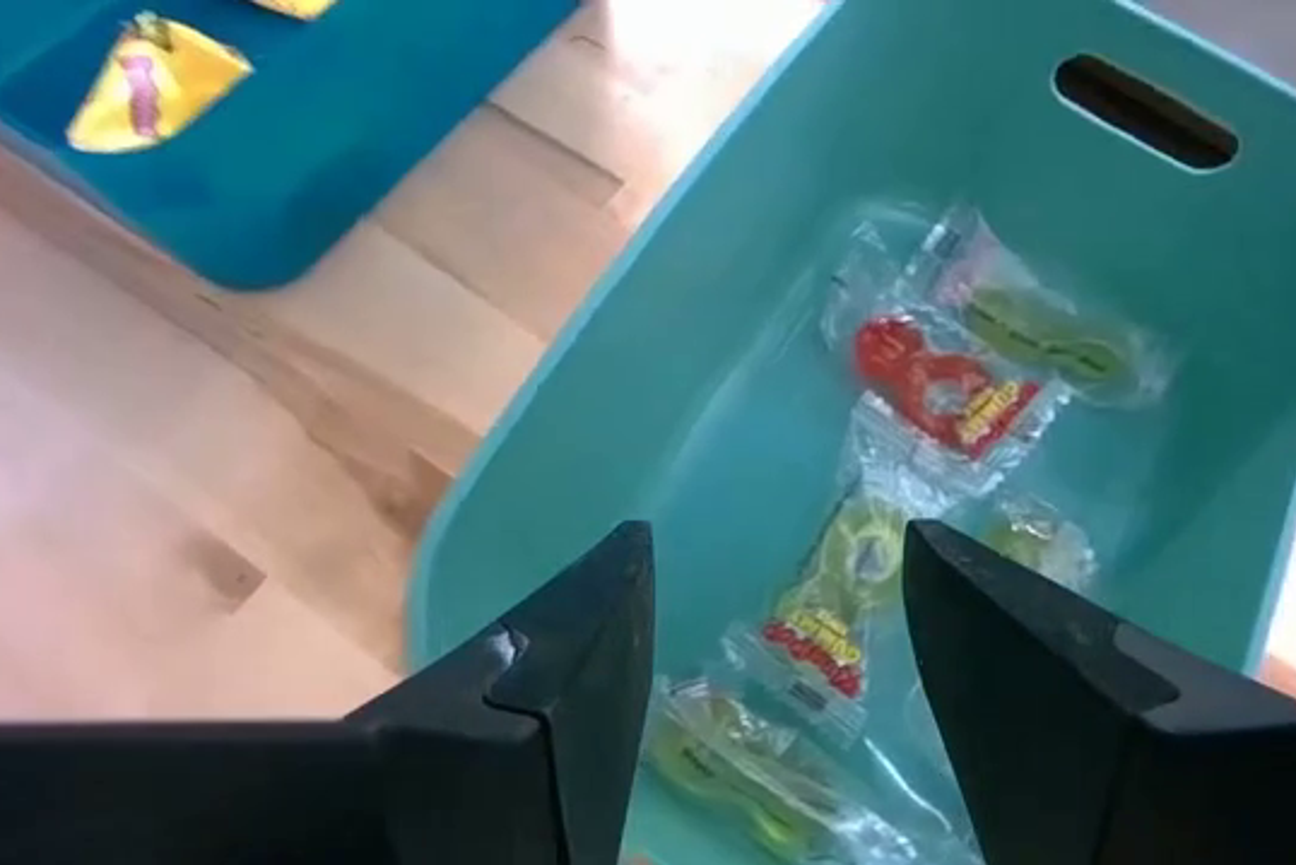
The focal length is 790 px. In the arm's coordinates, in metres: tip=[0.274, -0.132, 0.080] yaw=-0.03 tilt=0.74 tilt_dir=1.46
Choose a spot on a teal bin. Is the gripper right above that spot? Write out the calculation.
Teal bin: at (1285, 256)
Where the gripper would land: (746, 637)
Offset right in the image ≈ 0.127 m
Offset up in the image ≈ 0.086 m
Image right, in the arm's axes = (cos(yaw), sin(yaw)) = (cos(-0.03), sin(-0.03)) = (1.000, -0.030)
Image up, in the arm's axes = (-sin(yaw), cos(yaw)) = (0.030, 1.000)
Move = offset right * image right + offset up * image up = 0.127 * (1.000, -0.030) + 0.086 * (0.030, 1.000) = (0.130, 0.082) m
New position = tip + move = (0.274, -0.132) + (0.130, 0.082) = (0.404, -0.050) m
Distance to move = sqrt(0.130^2 + 0.082^2) = 0.154 m
Lined up (within 0.02 m)? 0.154 >= 0.02, so no
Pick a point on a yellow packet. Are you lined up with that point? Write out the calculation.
Yellow packet: at (169, 71)
Where the gripper would land: (746, 637)
Offset right in the image ≈ -0.155 m
Offset up in the image ≈ 0.141 m
Image right, in the arm's axes = (cos(yaw), sin(yaw)) = (cos(-0.03), sin(-0.03)) = (1.000, -0.030)
Image up, in the arm's axes = (-sin(yaw), cos(yaw)) = (0.030, 1.000)
Move = offset right * image right + offset up * image up = -0.155 * (1.000, -0.030) + 0.141 * (0.030, 1.000) = (-0.151, 0.146) m
New position = tip + move = (0.274, -0.132) + (-0.151, 0.146) = (0.123, 0.014) m
Distance to move = sqrt((-0.151)^2 + 0.146^2) = 0.210 m
Lined up (within 0.02 m)? 0.210 >= 0.02, so no
